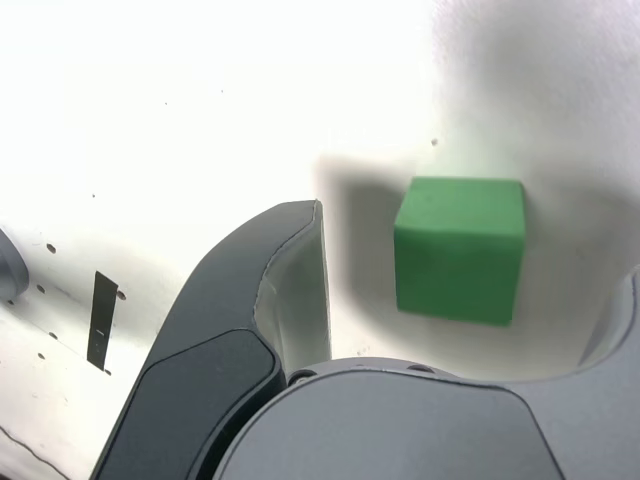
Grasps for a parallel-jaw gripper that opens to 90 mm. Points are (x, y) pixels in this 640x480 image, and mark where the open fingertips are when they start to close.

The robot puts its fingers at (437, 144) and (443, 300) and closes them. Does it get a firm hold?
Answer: Yes

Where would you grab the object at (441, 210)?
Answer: [[382, 227], [548, 239]]

